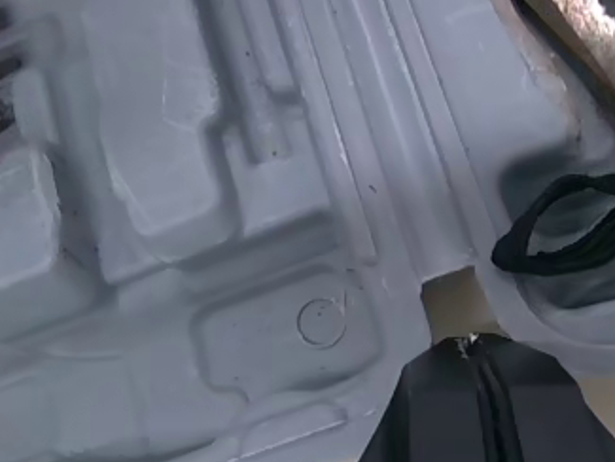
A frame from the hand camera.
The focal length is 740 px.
Find the distance between the spot at pixel 125,89 and the camera. Answer: About 0.127 m.
Give the depth of the spot at pixel 50,303 relative to the camera. Answer: About 0.129 m.
Please compute the straight-line distance between the spot at pixel 385,99 and the spot at pixel 125,89. Answer: About 0.043 m.
What depth would a depth sensor at the camera report for the spot at pixel 175,343? Answer: About 0.123 m.
What's farther from the viewpoint: the spot at pixel 475,341 or the spot at pixel 385,99? Answer: The spot at pixel 385,99.
